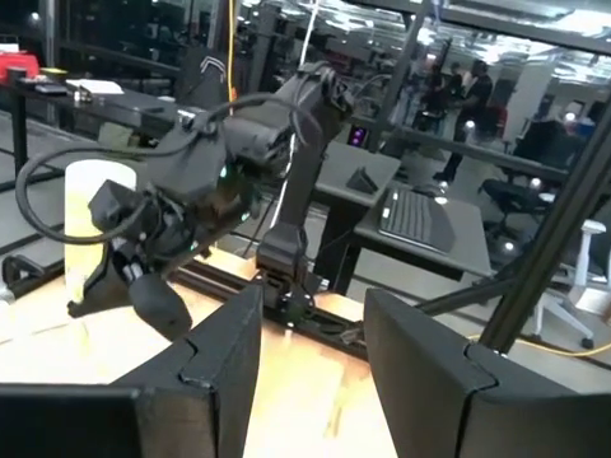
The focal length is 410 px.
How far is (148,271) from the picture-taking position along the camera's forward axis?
372 mm

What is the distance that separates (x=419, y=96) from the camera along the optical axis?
3416 millimetres

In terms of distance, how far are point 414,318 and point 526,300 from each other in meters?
0.603

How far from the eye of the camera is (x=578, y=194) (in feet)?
1.791

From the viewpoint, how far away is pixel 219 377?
0.061m

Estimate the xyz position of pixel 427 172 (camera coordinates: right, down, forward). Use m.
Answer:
(1.019, -0.478, 3.574)

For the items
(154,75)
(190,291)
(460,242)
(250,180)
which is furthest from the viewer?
(154,75)

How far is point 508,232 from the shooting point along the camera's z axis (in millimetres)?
3538

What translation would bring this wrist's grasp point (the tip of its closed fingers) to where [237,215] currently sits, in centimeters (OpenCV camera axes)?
(-6.5, -3.3, 27.1)

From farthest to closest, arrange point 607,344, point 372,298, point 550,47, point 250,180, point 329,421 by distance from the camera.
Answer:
point 550,47, point 607,344, point 329,421, point 250,180, point 372,298

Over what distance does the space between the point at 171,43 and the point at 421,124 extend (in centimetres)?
220.0

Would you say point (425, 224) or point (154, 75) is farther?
point (154, 75)

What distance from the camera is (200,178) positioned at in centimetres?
33.5

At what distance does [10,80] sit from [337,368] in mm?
2451

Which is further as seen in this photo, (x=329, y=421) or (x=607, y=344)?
(x=607, y=344)

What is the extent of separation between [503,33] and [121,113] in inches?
108.27

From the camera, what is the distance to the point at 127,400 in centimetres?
3.4

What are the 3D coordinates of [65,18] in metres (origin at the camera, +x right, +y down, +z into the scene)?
(-2.140, -1.881, 3.503)

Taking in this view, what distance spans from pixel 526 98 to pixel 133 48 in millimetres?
3236

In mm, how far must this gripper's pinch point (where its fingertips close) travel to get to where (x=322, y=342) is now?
656

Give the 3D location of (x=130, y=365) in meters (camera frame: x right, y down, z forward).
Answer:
(-0.255, 0.199, 0.577)

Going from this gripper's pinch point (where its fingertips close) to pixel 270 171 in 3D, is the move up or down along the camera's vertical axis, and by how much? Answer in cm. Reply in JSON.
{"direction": "up", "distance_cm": 7.4}

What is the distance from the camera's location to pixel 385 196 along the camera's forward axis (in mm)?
1321

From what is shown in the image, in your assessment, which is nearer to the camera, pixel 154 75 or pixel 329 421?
pixel 329 421

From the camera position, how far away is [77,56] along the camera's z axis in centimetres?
358.3

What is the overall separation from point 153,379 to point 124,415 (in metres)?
0.027

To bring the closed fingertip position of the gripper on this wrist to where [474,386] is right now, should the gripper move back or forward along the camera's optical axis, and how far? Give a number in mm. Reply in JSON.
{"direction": "back", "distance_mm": 50}
